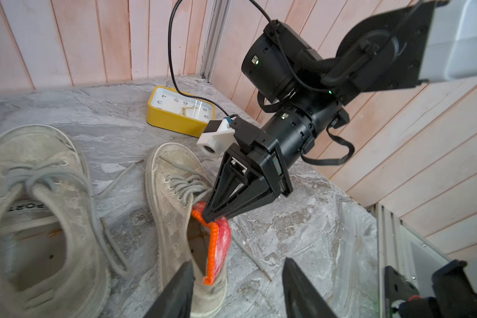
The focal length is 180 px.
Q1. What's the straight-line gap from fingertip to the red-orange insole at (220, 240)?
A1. 10.2 centimetres

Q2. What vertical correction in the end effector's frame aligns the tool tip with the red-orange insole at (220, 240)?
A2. 6.6 centimetres down

